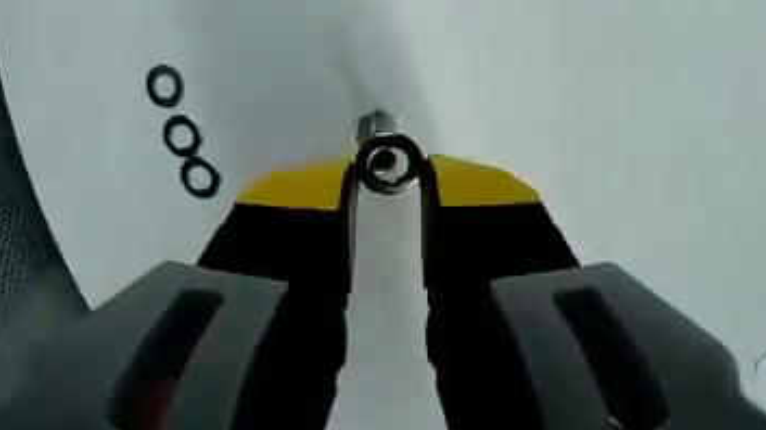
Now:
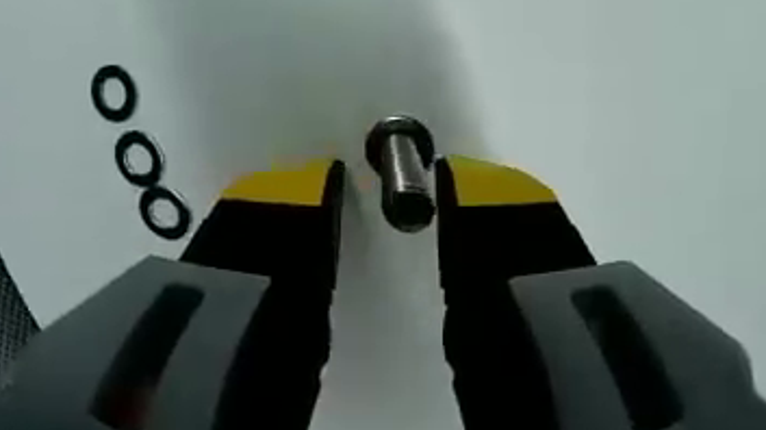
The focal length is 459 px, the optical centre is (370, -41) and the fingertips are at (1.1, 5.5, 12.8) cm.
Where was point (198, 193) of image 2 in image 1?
[228, 163]
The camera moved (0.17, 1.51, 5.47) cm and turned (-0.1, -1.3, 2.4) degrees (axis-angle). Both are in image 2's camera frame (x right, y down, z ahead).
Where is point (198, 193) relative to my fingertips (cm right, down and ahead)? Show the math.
In image 1: (228, 163)
Lens distortion: too large to triangulate
Estimated depth ≈ 12.8 cm
Right of the camera ≈ -5.6 cm
Down from the camera ≈ 7.6 cm
From the fingertips = (right, down, depth) - fingertips = (-5.6, 7.6, 12.8) - (1.1, 5.5, 12.8) = (-6.7, 2.1, 0.0) cm
Between the fingers? no
